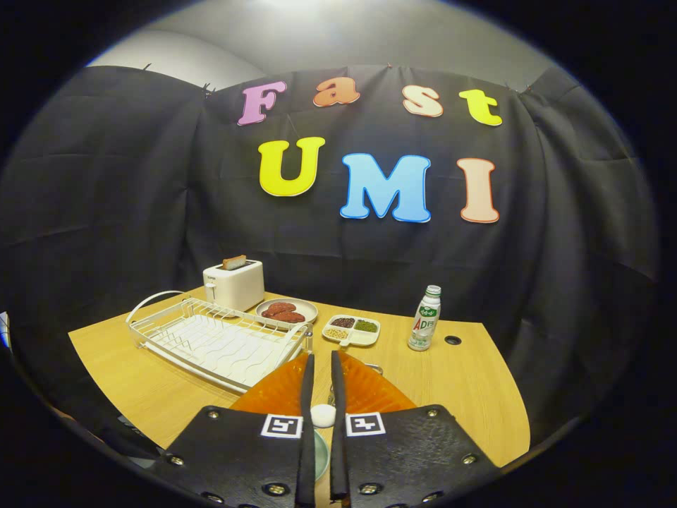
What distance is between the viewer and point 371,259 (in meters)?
0.848

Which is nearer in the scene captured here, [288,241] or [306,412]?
[306,412]

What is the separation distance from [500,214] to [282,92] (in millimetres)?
1123

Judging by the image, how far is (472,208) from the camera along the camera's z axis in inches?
29.02

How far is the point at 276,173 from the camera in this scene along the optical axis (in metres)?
0.878

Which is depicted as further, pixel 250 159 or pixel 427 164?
pixel 250 159

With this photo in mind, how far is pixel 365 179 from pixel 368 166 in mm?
62

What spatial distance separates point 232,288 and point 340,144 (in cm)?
71.0

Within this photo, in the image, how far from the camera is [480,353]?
0.473 meters

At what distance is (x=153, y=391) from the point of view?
24.6 centimetres

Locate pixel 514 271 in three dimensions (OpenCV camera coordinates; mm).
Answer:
(696, 71, 714)

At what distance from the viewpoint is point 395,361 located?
1.528 feet

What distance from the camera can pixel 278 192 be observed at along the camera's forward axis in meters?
0.887

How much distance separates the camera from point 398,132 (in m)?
0.753

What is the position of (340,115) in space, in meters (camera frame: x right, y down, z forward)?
(0.020, -0.652, 0.786)

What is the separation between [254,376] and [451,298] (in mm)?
738

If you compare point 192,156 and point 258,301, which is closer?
point 258,301
